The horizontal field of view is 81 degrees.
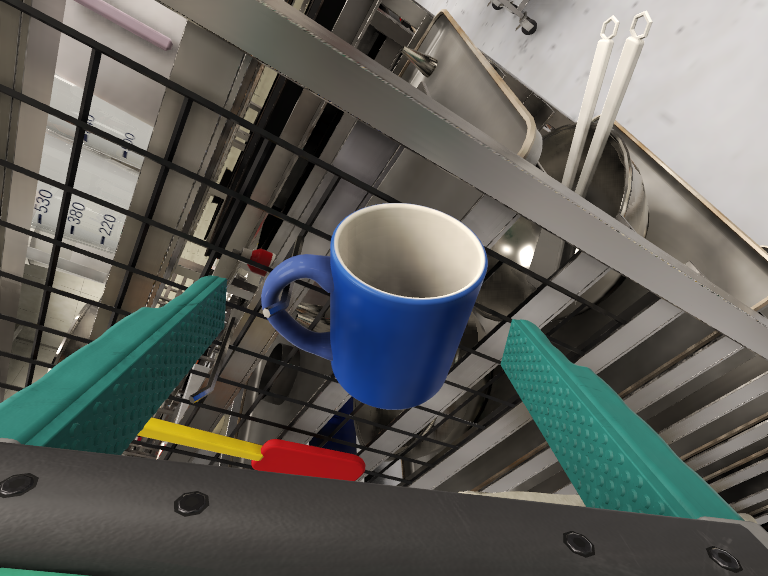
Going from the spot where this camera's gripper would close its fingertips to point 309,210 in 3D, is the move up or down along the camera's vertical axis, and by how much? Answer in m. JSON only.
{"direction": "up", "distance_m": 0.067}

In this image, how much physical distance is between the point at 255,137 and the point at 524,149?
1.169 metres

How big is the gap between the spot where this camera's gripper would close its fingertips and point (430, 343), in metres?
0.036

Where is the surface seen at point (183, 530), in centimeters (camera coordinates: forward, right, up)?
(6.1, -2.7, -3.3)

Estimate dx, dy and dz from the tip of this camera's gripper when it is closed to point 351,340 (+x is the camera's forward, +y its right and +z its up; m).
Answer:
(0.027, -0.010, -0.011)

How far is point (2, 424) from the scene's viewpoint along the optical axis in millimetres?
90

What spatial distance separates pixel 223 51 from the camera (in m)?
0.234

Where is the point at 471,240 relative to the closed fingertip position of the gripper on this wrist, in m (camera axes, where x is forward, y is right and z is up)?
(0.034, 0.053, 0.041)

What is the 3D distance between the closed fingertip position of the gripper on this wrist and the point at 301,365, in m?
0.406

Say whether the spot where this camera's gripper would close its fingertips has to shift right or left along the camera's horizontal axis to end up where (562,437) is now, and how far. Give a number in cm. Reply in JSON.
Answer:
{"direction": "right", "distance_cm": 6.5}

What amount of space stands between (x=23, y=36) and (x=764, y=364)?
2.226ft

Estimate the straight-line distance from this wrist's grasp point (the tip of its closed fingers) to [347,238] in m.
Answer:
0.059

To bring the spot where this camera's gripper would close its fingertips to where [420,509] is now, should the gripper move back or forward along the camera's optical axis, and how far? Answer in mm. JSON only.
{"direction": "back", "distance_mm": 136}

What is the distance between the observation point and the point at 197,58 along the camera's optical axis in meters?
0.236

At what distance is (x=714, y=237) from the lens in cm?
48.5

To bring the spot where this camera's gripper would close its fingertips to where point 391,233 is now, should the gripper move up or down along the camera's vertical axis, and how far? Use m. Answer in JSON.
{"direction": "up", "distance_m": 0.048}

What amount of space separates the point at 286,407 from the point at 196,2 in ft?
1.555

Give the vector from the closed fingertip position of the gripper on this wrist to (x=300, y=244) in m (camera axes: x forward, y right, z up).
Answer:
(0.060, -0.042, 0.042)

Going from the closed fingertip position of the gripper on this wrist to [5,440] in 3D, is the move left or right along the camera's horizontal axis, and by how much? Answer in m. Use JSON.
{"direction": "left", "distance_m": 0.063}

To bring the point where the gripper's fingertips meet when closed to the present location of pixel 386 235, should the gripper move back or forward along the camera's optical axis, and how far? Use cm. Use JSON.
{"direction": "forward", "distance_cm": 6.0}
